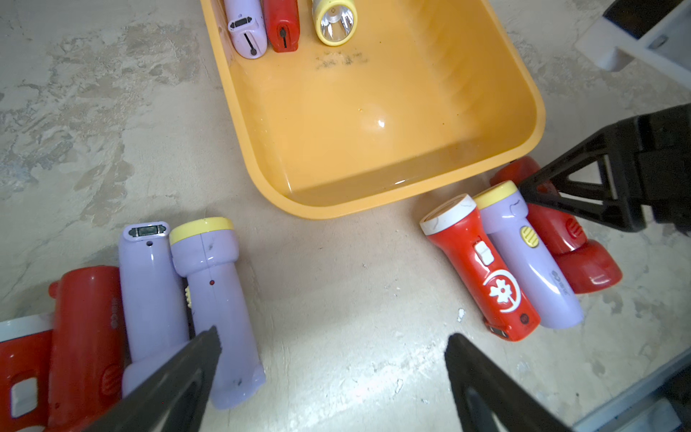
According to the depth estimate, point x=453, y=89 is 27.6 cm from the camera.
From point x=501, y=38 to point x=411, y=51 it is 9.9 cm.
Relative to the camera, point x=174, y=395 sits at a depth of 7.0 cm.
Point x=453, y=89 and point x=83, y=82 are 38.5 cm apart.
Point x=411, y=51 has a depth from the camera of 29.3 cm.
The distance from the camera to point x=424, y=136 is 26.5 cm.
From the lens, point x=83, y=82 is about 22.5 cm away.
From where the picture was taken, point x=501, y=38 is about 22.6 cm away.
